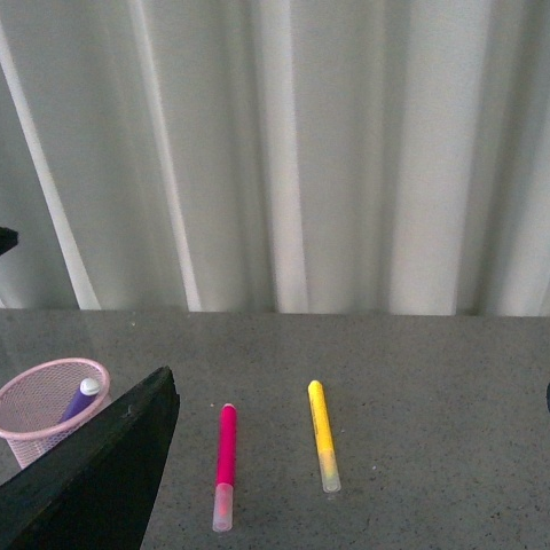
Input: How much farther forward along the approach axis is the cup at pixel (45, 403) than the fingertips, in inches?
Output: 8.3
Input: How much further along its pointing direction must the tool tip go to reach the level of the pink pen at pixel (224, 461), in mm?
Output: 203
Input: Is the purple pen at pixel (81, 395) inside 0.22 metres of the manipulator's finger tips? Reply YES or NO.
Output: NO
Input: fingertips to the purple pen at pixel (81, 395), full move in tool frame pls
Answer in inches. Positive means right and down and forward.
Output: [-8.0, 7.8, 7.8]
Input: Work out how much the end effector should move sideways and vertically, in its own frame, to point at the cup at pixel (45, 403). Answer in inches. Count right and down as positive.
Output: [-9.7, 8.7]
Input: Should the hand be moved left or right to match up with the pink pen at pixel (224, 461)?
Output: left
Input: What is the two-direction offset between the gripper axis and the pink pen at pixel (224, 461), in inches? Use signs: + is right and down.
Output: [-3.8, 11.2]
